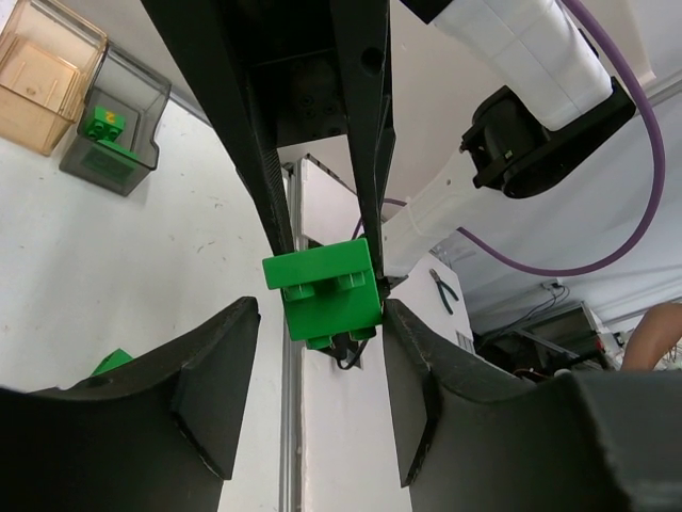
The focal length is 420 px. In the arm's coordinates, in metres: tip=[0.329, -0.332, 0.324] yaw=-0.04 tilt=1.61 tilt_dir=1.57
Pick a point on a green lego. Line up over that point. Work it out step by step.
Green lego: at (327, 285)
Going straight down, the gripper lands at: (31, 476)
Gap right in the picture ≈ -0.011 m, ignoring height (the point only appears right of the landing spot because of the viewpoint)
Gap up in the picture ≈ -0.005 m, ignoring height (the point only appears above the landing spot because of the viewpoint)
Picture right, in the arm's axes = (cos(yaw), sin(yaw)) = (cos(-0.04), sin(-0.04)) = (0.999, -0.040)
Picture up, in the arm's axes = (-sin(yaw), cos(yaw)) = (0.040, 0.999)
Move = gap right × picture right + gap up × picture up = -0.011 × (0.999, -0.040) + (-0.005) × (0.040, 0.999) = (-0.011, -0.005) m
Target = tip + move = (0.329, -0.332) + (-0.011, -0.005) = (0.318, -0.337) m
Length of the move = √((-0.011)² + (-0.005)²) = 0.012 m
Already lined up (within 0.02 m)? 0.012 < 0.02, so yes
